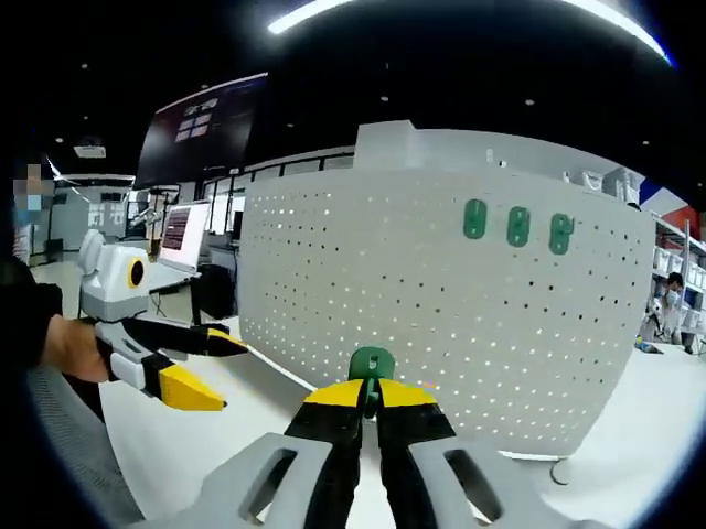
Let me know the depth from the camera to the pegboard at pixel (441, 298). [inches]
about 10.3in
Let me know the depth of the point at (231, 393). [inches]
about 12.3in
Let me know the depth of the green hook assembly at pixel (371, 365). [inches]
about 4.8in
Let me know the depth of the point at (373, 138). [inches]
about 108.3in
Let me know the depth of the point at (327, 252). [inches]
about 13.3in
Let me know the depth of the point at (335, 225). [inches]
about 12.9in
